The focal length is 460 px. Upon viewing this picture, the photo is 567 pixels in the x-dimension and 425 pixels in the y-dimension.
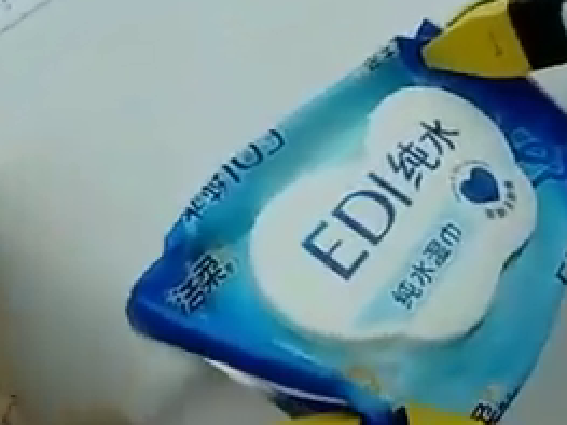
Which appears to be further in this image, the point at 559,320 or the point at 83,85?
the point at 83,85

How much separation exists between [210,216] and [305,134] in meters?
0.043

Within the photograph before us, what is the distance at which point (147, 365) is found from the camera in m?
0.177

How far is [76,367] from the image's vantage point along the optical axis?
0.174m

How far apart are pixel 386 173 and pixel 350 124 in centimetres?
2.3

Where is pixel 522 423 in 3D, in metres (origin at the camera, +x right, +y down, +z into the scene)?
(0.101, 0.096, 0.166)

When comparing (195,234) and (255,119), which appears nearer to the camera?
(195,234)

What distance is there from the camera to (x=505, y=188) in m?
0.145

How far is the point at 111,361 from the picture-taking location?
0.579 ft

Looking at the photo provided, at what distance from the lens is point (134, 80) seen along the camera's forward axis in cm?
23.9

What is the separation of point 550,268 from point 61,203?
214 mm

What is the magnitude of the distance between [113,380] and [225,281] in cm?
9.6

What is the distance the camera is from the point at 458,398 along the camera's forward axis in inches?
4.36

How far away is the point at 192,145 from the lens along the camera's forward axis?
8.72 inches

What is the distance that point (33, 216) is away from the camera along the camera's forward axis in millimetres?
203

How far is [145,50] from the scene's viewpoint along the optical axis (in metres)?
0.248

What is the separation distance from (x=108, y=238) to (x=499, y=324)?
0.543 feet

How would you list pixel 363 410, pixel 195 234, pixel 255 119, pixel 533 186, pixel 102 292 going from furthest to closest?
pixel 255 119, pixel 102 292, pixel 533 186, pixel 195 234, pixel 363 410

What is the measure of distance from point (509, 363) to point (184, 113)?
18.9cm

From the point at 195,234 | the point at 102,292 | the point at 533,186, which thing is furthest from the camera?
the point at 102,292

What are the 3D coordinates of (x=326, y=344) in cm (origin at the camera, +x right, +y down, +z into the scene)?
(1.0, 3.3, 11.1)

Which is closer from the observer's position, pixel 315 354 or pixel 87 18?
pixel 315 354

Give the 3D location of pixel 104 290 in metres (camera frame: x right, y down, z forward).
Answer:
(-0.081, 0.034, 0.189)
